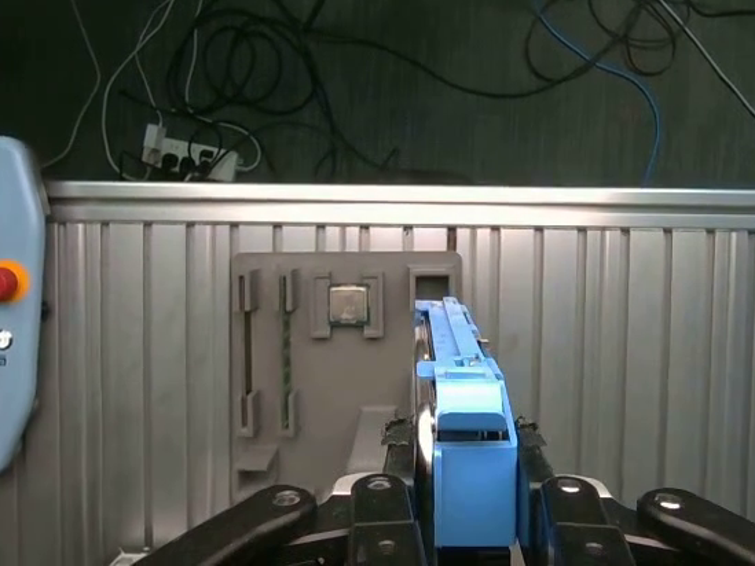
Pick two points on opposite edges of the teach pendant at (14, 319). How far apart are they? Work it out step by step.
Physical span ≈ 27.5 cm
Opposite edges: (14, 139), (14, 455)
Span in the image = 455 - 139 = 316 px
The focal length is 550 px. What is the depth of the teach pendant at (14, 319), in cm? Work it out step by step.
Distance = focal length * physical span / span in the image = 550 * 27.5 / 316 = 47.9 cm
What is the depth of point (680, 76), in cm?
132.8
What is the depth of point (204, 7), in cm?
131.8
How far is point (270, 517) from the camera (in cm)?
9.6
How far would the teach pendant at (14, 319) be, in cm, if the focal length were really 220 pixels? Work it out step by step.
Distance = focal length * physical span / span in the image = 220 * 27.5 / 316 = 19.1 cm
